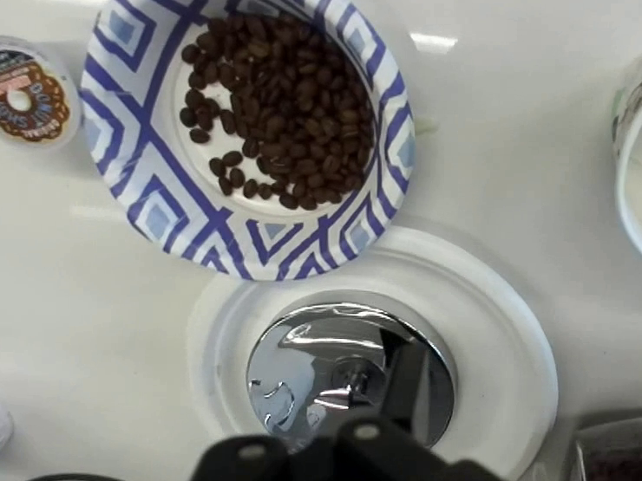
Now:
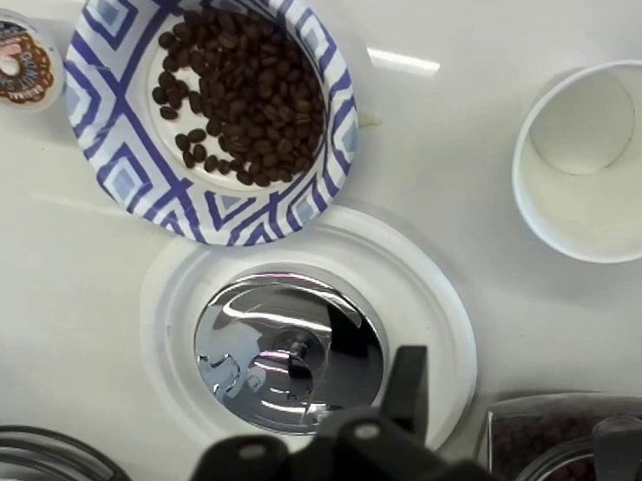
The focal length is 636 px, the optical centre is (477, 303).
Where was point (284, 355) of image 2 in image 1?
[345, 391]
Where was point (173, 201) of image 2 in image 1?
[213, 235]
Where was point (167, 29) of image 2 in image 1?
[190, 41]
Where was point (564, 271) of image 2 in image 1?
out of view
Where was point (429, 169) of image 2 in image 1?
[494, 176]
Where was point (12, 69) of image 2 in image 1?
[23, 104]
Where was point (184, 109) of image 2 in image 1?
[216, 130]
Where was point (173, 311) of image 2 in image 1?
[222, 351]
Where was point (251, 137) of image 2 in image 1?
[292, 156]
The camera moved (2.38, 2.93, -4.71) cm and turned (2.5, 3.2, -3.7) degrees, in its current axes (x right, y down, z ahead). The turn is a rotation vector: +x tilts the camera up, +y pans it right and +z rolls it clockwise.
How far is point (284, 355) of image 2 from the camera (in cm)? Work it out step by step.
In image 1: (345, 391)
Lens distortion: small
Without the rotation = (345, 391) rotated by (-2.5, -3.2, 3.7) degrees = (300, 411)
Shift in y = 411 - 355 = 56 px
Pixels from centre = 411 - 303 = 108 px
Depth = (focal length * move down - pixels from centre * move ahead) / shift = (636 * 2.93 - 108 * (-4.71)) / 56 = (1863.48 - (-508.68)) / 56 = 2372.16 / 56 = 42.4 cm
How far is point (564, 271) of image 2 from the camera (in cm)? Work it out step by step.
In image 1: out of view, so can't triangulate
Depth by eye ≈ 41.7 cm
